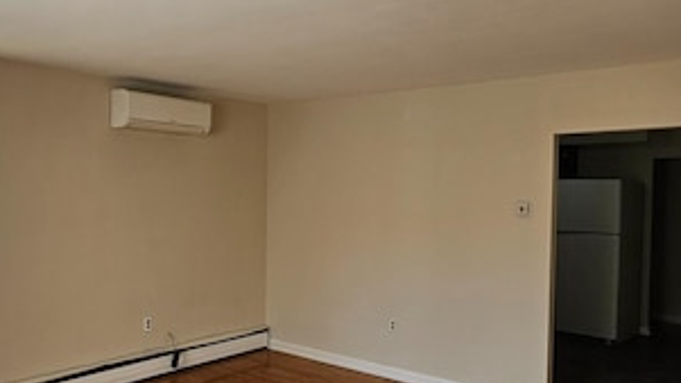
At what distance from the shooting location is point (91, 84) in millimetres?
4710

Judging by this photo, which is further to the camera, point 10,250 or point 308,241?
point 308,241

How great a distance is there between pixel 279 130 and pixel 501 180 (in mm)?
2389

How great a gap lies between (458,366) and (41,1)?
12.4 feet

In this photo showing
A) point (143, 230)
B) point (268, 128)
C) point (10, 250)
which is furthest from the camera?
point (268, 128)

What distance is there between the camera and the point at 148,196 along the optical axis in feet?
16.8

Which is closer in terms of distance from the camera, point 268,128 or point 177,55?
point 177,55

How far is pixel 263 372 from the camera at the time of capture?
17.4 feet

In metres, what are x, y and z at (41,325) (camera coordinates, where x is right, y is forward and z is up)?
(-2.15, 4.44, -0.97)

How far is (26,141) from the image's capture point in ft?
14.3

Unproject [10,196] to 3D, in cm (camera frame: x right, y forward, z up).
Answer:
(-227, 427, -4)

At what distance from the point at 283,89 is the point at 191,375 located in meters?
2.55

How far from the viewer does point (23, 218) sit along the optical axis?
14.3 ft

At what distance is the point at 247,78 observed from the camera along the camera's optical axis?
15.4 ft

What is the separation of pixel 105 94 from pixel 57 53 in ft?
2.79

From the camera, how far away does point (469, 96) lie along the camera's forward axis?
4778 millimetres

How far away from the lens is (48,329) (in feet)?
14.7

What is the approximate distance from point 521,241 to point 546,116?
92 centimetres

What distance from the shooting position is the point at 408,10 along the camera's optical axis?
2.87m

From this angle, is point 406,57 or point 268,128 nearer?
point 406,57

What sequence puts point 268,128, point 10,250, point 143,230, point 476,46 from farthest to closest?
point 268,128 → point 143,230 → point 10,250 → point 476,46

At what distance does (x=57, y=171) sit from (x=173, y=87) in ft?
3.88

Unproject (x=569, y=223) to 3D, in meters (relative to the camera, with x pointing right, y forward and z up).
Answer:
(2.58, 6.81, -0.36)
